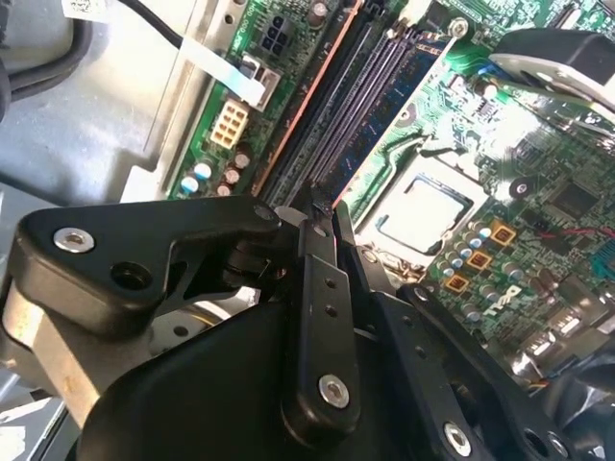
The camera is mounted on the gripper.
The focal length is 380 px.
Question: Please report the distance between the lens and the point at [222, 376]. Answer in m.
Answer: About 0.064 meters.

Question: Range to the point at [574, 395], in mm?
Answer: About 184 millimeters.

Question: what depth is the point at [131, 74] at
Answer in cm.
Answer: About 17.9 centimeters.

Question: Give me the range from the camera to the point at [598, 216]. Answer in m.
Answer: About 0.203 meters.

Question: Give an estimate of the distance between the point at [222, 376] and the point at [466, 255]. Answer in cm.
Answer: About 17.4 centimeters.

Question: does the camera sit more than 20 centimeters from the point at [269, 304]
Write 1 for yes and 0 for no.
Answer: 0

